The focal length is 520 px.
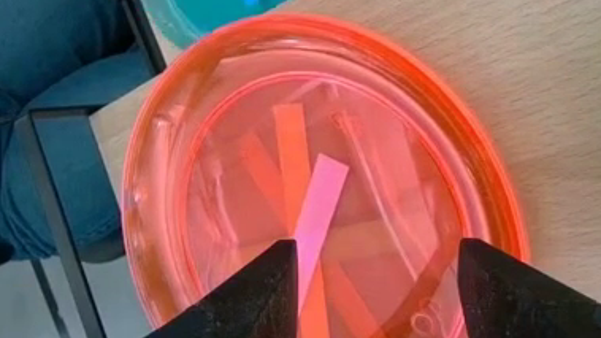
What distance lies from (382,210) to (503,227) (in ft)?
0.121

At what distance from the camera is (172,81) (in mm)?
199

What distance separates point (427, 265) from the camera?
155mm

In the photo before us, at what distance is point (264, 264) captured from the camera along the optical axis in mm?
92

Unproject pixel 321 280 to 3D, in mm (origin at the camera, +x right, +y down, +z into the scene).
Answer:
(7, 38, 177)

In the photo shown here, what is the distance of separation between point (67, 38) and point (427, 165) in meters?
0.588

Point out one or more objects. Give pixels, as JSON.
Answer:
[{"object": "orange plate", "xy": [306, 230]}]

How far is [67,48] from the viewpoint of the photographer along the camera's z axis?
2.071 ft

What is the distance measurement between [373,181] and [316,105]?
3.2 cm

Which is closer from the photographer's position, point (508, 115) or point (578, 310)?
point (578, 310)

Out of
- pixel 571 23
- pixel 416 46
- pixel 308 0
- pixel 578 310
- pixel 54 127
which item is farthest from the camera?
pixel 54 127

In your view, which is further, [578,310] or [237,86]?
[237,86]

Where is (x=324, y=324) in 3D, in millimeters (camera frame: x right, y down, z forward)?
(8, 53, 177)

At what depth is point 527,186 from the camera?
0.151 m

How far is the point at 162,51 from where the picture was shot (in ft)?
1.362

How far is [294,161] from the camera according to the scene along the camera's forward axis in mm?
180

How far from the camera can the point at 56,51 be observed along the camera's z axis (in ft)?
2.078

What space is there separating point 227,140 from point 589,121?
0.121 metres
